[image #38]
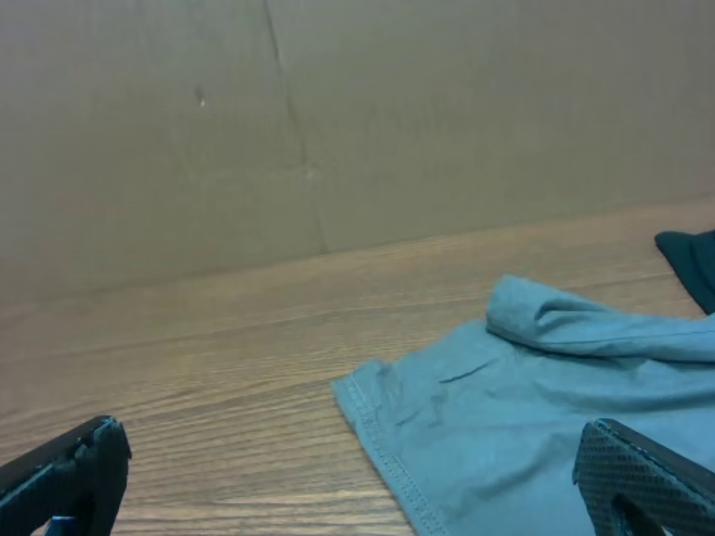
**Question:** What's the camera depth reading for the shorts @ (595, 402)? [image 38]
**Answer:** It's roughly 327 millimeters from the lens.

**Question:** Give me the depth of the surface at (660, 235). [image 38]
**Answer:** I'd estimate 499 millimeters.

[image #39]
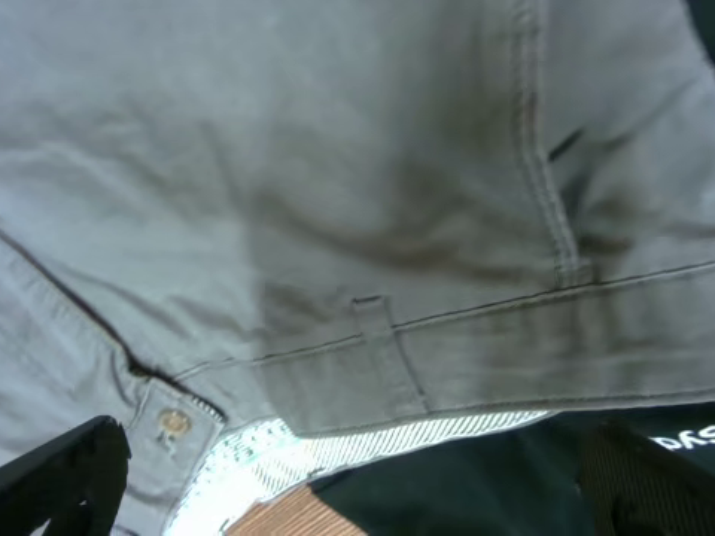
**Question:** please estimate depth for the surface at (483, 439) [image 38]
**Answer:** 320 millimeters or so.

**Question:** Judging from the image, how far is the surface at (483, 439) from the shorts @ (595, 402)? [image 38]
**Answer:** Around 81 millimeters, point to point.

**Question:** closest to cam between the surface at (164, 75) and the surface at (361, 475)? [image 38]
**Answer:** The surface at (361, 475) is nearer.

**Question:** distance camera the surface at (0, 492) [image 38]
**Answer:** About 62 millimeters.

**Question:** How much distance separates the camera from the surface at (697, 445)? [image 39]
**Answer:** 177 millimeters or so.

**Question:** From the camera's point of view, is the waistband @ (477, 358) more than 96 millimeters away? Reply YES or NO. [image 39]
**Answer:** YES

